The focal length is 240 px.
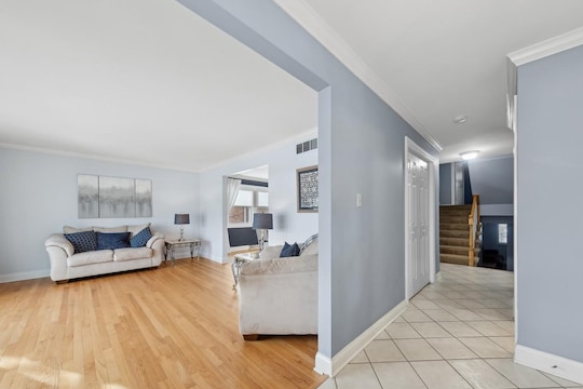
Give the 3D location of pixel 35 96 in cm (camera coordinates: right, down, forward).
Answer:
(-263, -99, 276)

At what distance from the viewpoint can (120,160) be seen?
553cm

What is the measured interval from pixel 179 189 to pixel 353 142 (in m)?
5.56

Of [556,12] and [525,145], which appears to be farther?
[525,145]

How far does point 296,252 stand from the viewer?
2807 mm

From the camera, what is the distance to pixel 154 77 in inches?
90.9

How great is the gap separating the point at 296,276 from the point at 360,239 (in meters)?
0.68

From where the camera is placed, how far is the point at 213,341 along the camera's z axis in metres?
2.17

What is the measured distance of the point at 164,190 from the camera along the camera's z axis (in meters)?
6.10

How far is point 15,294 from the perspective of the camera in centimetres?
373

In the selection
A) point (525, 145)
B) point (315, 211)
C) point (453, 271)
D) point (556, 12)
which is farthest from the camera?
point (453, 271)

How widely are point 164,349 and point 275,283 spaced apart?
1091mm

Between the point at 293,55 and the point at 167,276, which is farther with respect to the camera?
the point at 167,276

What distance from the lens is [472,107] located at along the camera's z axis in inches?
104

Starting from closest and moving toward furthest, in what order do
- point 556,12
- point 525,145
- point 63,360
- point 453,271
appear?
point 556,12 < point 525,145 < point 63,360 < point 453,271

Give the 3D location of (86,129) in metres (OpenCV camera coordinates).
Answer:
(-2.87, -0.90, 3.70)

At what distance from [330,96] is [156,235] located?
502 centimetres

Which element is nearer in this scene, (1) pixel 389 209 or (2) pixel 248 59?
(2) pixel 248 59

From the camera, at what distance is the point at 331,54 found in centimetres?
174

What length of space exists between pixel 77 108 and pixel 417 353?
4367mm

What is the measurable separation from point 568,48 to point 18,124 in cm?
597

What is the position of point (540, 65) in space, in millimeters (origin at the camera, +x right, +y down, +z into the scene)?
(1879, -962, 1674)

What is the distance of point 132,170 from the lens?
5.72 metres
